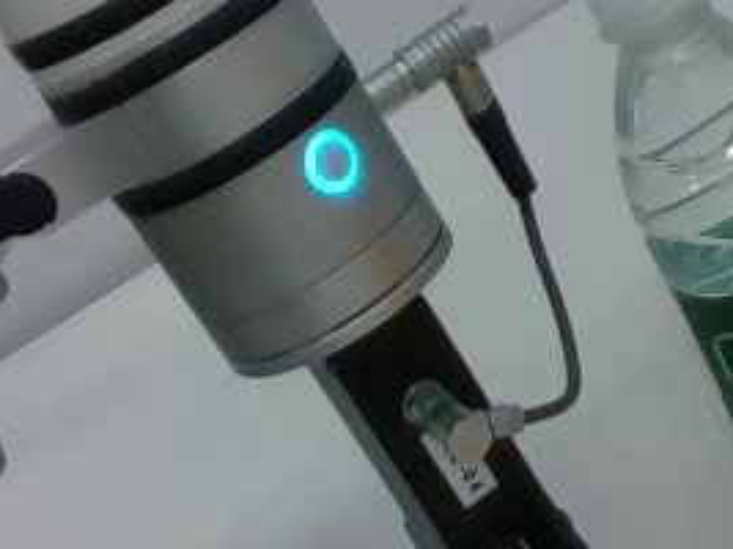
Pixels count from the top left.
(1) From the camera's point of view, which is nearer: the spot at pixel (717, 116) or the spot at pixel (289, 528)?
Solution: spot at pixel (717, 116)
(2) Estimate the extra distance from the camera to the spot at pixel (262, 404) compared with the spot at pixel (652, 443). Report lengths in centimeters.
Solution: 16.2
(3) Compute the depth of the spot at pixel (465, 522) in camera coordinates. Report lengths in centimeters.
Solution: 35.0
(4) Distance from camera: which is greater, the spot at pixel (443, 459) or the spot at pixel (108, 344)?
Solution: spot at pixel (108, 344)
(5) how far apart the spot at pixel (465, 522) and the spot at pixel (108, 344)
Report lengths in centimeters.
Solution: 53.9
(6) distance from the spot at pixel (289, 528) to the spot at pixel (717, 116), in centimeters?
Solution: 26.5
